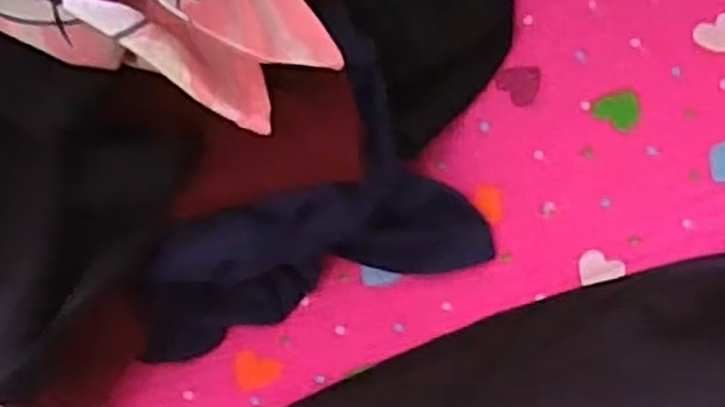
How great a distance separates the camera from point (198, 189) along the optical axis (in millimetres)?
560

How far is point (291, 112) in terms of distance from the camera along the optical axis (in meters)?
0.545

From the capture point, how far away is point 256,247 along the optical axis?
1.852 feet

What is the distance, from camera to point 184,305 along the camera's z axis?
2.008 feet

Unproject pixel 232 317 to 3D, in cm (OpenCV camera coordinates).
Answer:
(-8.9, 8.4, 62.6)

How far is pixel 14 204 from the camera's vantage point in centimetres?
54.9

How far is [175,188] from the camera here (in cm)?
57.8

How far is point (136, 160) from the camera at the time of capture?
0.569 metres

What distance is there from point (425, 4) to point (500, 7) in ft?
0.175

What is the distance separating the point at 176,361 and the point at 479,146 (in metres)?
0.271

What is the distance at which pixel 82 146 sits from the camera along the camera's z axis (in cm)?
55.4

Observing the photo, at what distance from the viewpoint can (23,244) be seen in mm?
555

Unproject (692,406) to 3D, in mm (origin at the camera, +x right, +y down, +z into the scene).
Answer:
(201, 123, 468)

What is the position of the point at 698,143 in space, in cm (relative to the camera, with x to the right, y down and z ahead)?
(23.9, -4.5, 56.5)
